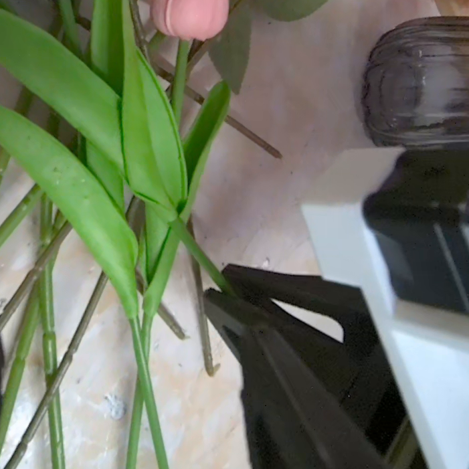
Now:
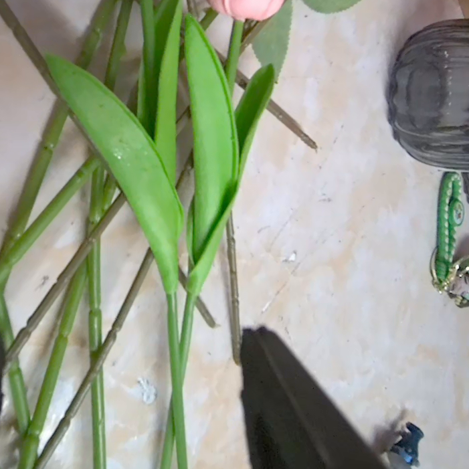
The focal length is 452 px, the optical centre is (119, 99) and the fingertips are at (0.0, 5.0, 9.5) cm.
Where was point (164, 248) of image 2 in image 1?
[116, 270]
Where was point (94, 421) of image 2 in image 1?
[53, 443]
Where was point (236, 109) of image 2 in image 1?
[192, 125]
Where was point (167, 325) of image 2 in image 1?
[131, 340]
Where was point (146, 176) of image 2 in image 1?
[88, 203]
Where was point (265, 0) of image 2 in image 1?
[206, 20]
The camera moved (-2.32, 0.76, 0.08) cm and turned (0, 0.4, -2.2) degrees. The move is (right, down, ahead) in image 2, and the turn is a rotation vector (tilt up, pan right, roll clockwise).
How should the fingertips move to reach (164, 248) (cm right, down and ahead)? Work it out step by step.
Same point in image 1: (116, 270)
Lens distortion: small
With the camera's turn undone = (116, 270) rotated by (0, -0.4, 2.2) degrees = (106, 270)
Shift in x = 106 - 164 = -58 px
Pixels from centre = 106 - 119 = -13 px
Depth = (focal length · move right - pixels from centre · move ahead) / shift = (452 · (-2.32) - (-13) · 0.08) / (-58) = (-1048.64 - (-1.04)) / (-58) = -1047.6 / (-58) = 18.1 cm
Right of the camera ≈ 1.8 cm
Down from the camera ≈ 5.6 cm
From the fingertips = (right, down, depth) - fingertips = (1.8, 5.6, 18.1) - (0.0, 5.0, 9.5) = (1.8, 0.6, 8.6) cm
Is that point where the fingertips would close? no
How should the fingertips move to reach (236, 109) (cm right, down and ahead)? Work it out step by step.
Same point in image 1: (192, 125)
Lens distortion: small
With the camera's turn undone = (192, 125) rotated by (0, -0.4, 2.2) degrees = (188, 128)
Shift in x = 188 - 236 = -48 px
Pixels from centre = 188 - 119 = 69 px
Depth = (focal length · move right - pixels from centre · move ahead) / shift = (452 · (-2.32) - 69 · 0.08) / (-48) = (-1048.64 - 5.52) / (-48) = -1054.16 / (-48) = 22.0 cm
Right of the camera = (x - centre x) · depth / focal length = (236 - 119) · 22.0 / 452 = 5.7 cm
Down from the camera = (y - centre y) · depth / focal length = (109 - 99) · 22.0 / 452 = 0.5 cm
From the fingertips = (right, down, depth) - fingertips = (5.7, 0.5, 22.0) - (0.0, 5.0, 9.5) = (5.7, -4.5, 12.5) cm
Is that point where the fingertips would close? no
